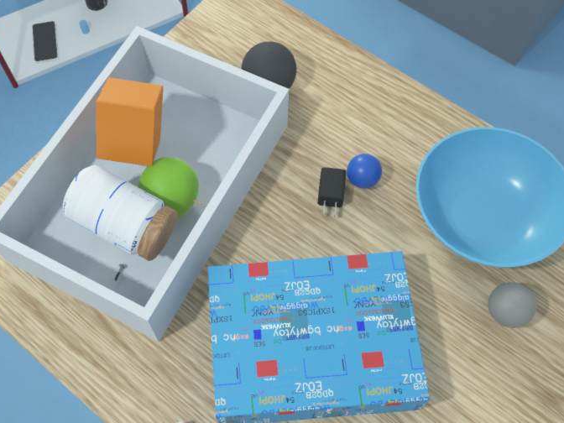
Operator: How far off is the jar located at (119, 212) from whoever took this picture, in mm?
Robot: Its depth is about 681 mm.
Operator: Find the distance between the ball located at (364, 170) and the camera. [mm]
Robot: Roughly 775 mm.
Operator: From where this photo was taken, how far away is the spot at (119, 377), in mm?
Robot: Depth: 707 mm.
Operator: the depth at the spot at (479, 183), in mm?
Robot: Looks like 807 mm.
Operator: Now find how far the ball located at (364, 170) is from the jar located at (119, 212). [mm]
Robot: They're about 272 mm apart.
Operator: How far are the spot at (412, 144) and the bowl located at (496, 197) from each other, in mm?
Robot: Close to 113 mm.
Operator: How far off is the bowl located at (496, 197) from whoever took this picture, in mm?
Robot: I'd estimate 801 mm.
Operator: In this picture, how far from the camera is the spot at (482, 298), in mm?
Robot: 752 mm, roughly.
